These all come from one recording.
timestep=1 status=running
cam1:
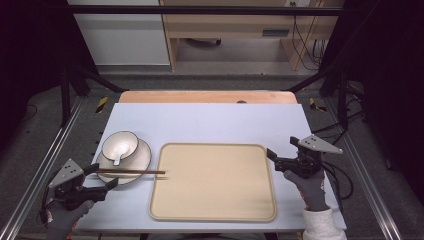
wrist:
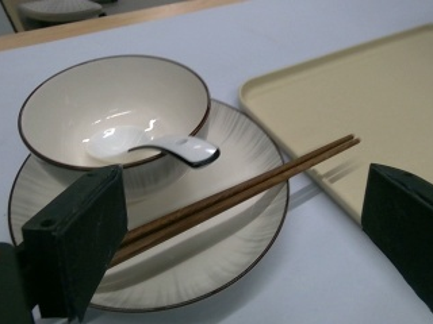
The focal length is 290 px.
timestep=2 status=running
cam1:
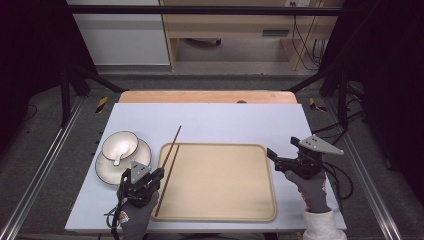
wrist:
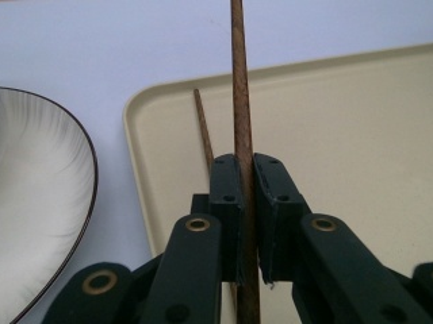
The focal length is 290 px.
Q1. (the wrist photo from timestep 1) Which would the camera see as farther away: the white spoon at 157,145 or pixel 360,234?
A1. pixel 360,234

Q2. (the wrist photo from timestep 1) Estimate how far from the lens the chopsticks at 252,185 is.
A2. 18.8 centimetres

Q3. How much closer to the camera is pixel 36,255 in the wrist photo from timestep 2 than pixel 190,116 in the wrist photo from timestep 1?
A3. 5.3 centimetres

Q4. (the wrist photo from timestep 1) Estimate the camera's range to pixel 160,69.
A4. 22.1 centimetres

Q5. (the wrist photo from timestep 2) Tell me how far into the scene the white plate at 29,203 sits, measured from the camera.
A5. 17.5 centimetres

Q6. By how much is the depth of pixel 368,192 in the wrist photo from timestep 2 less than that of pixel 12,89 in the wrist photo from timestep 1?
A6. 10.0 centimetres

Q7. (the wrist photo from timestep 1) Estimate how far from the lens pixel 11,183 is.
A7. 22.5 centimetres

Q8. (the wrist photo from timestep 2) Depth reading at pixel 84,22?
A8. 31.6 centimetres

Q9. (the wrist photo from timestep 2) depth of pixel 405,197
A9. 20.3 centimetres

